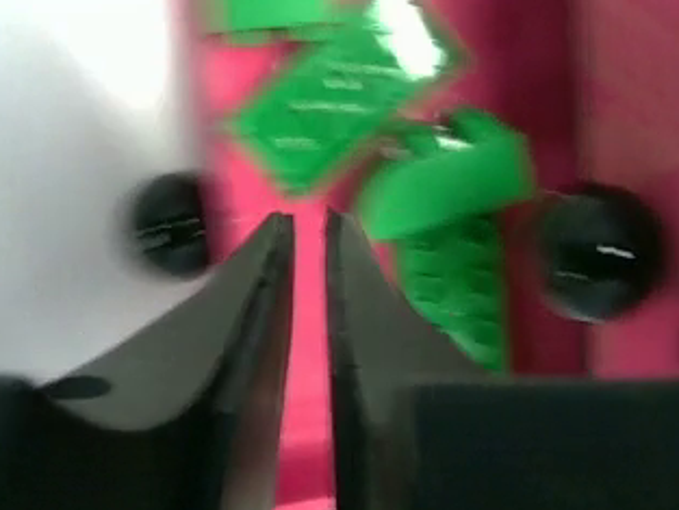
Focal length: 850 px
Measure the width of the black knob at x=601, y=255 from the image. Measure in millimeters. 25
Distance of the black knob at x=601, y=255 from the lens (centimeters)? 17.2
